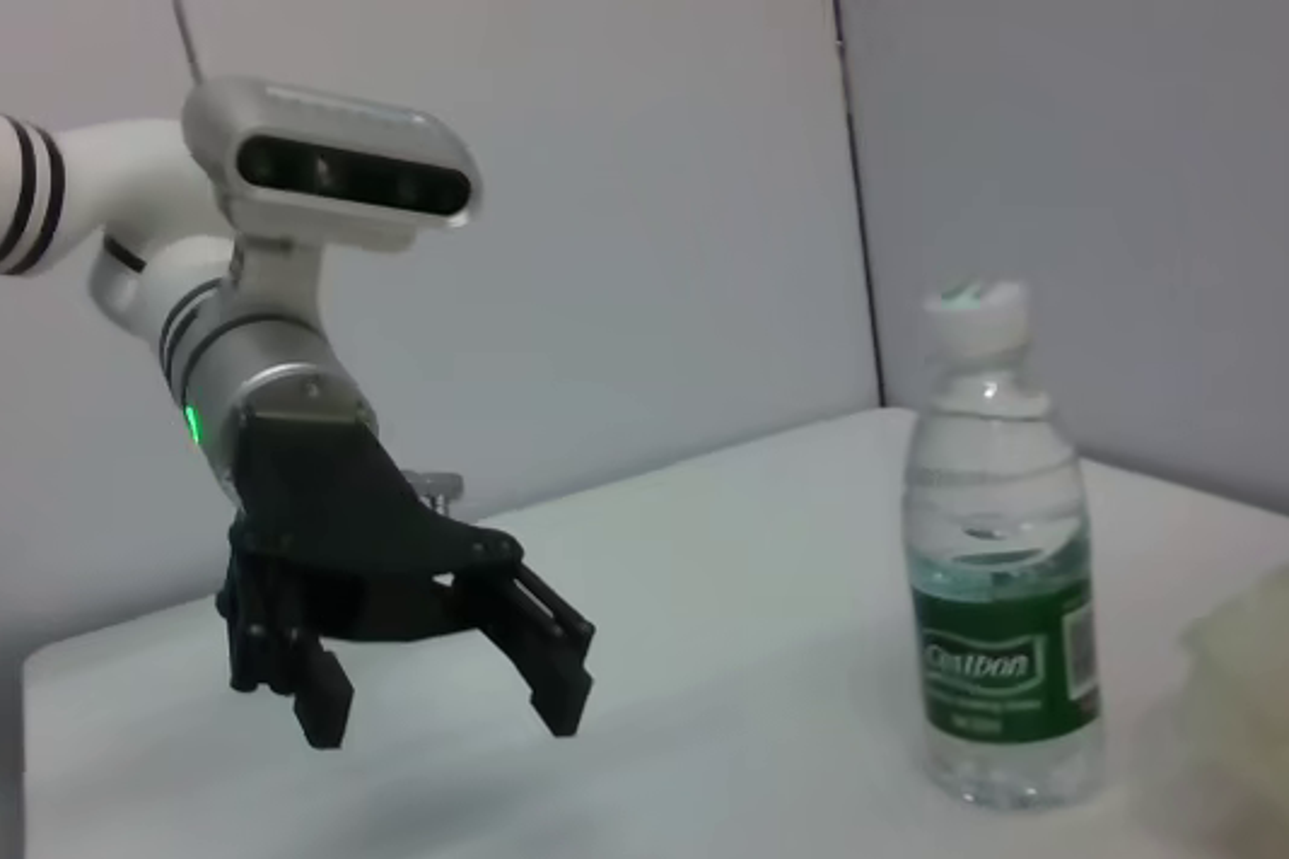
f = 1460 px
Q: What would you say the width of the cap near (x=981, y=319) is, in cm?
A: It measures about 3.0 cm.
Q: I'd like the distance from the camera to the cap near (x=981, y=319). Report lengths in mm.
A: Somewhere near 452 mm.
